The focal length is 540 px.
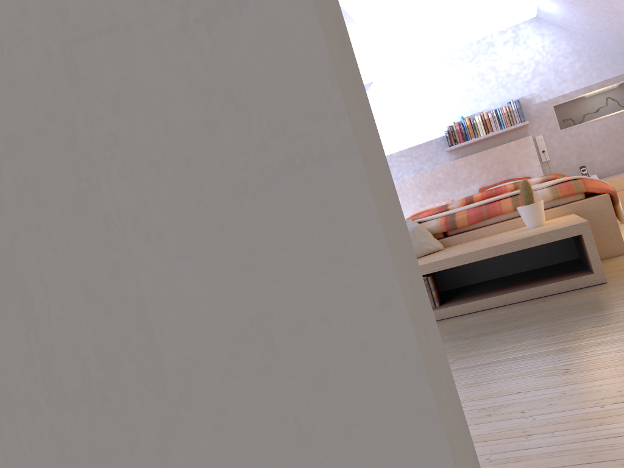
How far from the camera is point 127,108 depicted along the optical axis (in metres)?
1.04

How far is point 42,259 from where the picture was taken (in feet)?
3.76

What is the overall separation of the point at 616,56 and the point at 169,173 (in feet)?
19.7

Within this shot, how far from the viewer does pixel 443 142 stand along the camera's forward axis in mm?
6289

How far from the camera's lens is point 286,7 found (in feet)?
3.00

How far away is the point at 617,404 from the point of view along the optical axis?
4.32 feet

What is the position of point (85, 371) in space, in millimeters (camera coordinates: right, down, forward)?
(-476, 289, 1136)

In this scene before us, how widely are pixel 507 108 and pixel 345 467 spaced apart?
5581 mm

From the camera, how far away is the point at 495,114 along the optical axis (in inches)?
232

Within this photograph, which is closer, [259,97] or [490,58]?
[259,97]

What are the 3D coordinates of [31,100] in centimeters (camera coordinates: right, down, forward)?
(-58, -28, 112)

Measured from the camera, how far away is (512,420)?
140 cm

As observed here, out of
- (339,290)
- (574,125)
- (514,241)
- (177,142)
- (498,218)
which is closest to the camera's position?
(339,290)

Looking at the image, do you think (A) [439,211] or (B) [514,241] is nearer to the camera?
(B) [514,241]

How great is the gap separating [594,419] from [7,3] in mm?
1595

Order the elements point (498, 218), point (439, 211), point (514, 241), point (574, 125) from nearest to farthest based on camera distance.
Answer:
point (514, 241) → point (498, 218) → point (439, 211) → point (574, 125)

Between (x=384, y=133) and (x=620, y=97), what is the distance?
8.45 feet

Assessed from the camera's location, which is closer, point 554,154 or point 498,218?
point 498,218

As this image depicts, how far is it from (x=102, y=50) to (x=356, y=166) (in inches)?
22.0

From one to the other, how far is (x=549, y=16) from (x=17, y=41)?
5.77 m

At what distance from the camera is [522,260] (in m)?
3.18

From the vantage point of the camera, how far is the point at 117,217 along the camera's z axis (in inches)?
42.2

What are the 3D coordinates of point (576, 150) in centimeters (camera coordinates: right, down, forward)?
(286, -90, 583)
